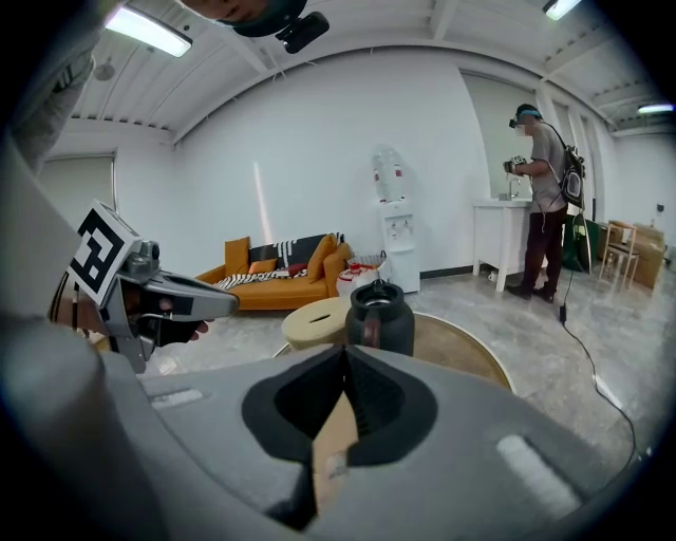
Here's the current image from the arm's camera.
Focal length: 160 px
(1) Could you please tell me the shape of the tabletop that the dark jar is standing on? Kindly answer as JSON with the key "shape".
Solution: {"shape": "round"}
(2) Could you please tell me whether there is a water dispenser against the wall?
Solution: Yes, there is a white water dispenser against the wall.
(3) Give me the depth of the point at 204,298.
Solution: about 0.4 ft
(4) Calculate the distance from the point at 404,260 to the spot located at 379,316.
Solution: about 4.1 ft
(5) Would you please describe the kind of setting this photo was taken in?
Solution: It was taken in a large indoor room with white walls and a shiny grey floor.
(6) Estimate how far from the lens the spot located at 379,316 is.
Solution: about 0.8 ft
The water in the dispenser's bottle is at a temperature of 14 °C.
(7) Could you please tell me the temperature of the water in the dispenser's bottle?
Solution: The water in the dispenser's bottle is at 14 °C.
